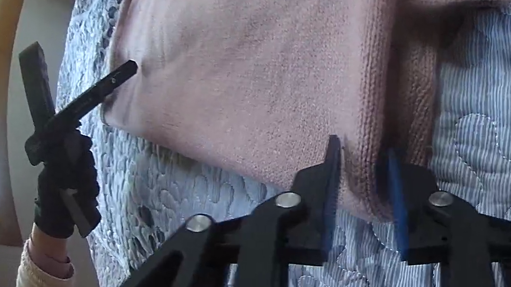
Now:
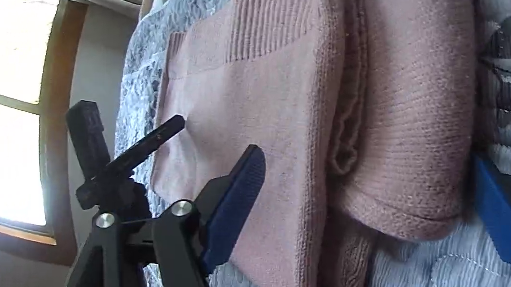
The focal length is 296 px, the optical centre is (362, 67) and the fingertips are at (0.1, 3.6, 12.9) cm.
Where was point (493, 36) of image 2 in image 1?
out of view
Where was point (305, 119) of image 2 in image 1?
out of view
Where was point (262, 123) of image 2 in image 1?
out of view
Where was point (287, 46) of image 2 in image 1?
out of view
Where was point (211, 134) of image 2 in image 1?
[198, 11]
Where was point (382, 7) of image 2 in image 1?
out of view
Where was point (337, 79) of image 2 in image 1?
out of view
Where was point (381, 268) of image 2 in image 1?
[450, 82]
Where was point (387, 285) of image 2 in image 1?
[463, 97]
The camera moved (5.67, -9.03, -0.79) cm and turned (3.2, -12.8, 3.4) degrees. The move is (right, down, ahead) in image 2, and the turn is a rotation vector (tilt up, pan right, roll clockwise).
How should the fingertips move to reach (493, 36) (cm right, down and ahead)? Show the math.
Match in image 1: out of view, so can't triangulate
Estimated depth ≈ 11.3 cm
Right of the camera ≈ 5.4 cm
Down from the camera ≈ -1.3 cm
From the fingertips = (right, down, depth) − fingertips = (5.4, -1.3, 11.3) − (0.1, 3.6, 12.9) = (5.3, -4.9, -1.6) cm
If I closed now, would that point be between the fingertips? no
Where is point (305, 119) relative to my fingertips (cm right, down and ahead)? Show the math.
Match in image 1: out of view, so can't triangulate
Estimated depth ≈ 14.0 cm
Right of the camera = (x − centre x) × depth ÷ focal length = (305 − 362) × 14.0 ÷ 296 = -2.7 cm
Down from the camera = (y − centre y) × depth ÷ focal length = (119 − 67) × 14.0 ÷ 296 = 2.5 cm
From the fingertips = (right, down, depth) − fingertips = (-2.7, 2.5, 14.0) − (0.1, 3.6, 12.9) = (-2.8, -1.1, 1.1) cm
If I closed now, would that point be between the fingertips? maybe
